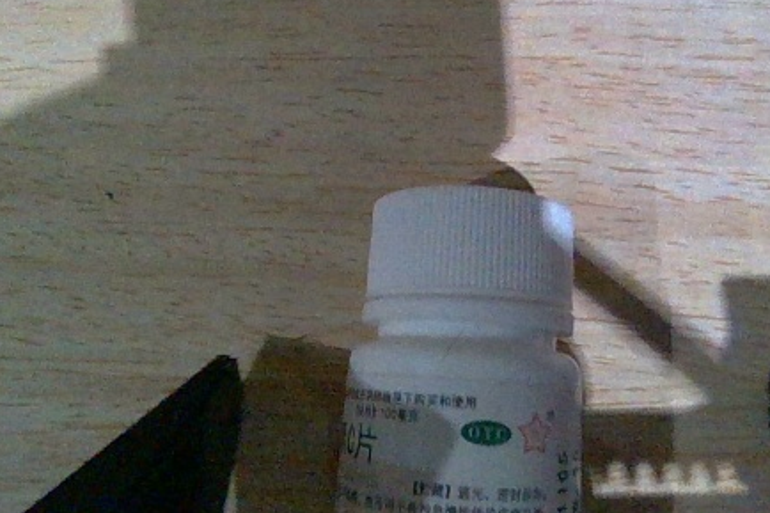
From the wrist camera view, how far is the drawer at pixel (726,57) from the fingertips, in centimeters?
6 centimeters.
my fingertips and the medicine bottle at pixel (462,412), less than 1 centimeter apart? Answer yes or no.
No.
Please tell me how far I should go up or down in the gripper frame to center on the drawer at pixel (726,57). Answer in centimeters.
Up by 4 centimeters.
